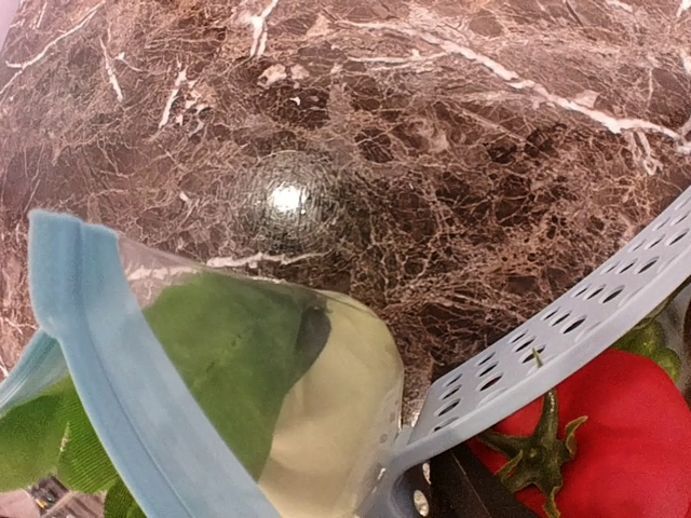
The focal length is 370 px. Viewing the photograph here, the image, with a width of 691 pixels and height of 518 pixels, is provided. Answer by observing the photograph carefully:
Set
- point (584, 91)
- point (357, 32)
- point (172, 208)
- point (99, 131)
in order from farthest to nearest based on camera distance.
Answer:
point (99, 131) → point (172, 208) → point (357, 32) → point (584, 91)

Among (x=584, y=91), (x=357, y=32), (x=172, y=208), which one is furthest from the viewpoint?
(x=172, y=208)

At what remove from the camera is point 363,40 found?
16.2cm

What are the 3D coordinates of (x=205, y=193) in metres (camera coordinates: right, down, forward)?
(-0.070, -0.035, 0.188)

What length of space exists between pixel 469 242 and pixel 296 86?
11.3 cm

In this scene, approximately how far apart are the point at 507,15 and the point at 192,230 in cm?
19.8

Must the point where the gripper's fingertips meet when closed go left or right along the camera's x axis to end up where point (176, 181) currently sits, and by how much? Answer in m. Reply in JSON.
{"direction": "left", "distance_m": 0.091}

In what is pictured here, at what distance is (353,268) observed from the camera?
16.4 centimetres

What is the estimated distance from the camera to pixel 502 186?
145 millimetres

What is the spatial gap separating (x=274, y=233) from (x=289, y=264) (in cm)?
1.7

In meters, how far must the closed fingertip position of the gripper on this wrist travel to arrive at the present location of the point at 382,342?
0.07

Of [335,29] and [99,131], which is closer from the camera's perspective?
[335,29]

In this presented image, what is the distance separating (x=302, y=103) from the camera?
0.562 ft

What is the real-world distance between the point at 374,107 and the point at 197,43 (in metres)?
0.13

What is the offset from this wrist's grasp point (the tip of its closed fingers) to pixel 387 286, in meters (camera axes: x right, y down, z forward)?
(0.022, -0.040, 0.067)

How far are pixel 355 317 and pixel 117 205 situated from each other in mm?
171

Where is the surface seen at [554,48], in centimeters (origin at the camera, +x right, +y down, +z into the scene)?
(10.3, -10.0, 13.4)

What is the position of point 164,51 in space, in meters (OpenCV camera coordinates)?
(-0.113, -0.138, 0.201)

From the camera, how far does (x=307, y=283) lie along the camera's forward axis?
17.1 cm

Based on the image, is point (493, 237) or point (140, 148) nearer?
point (493, 237)

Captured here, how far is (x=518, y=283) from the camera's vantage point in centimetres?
14.3

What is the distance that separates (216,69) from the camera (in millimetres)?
187

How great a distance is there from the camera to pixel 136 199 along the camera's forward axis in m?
0.20

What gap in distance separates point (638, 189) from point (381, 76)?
0.429 feet

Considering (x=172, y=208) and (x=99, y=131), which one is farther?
(x=99, y=131)

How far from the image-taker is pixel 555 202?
138 mm
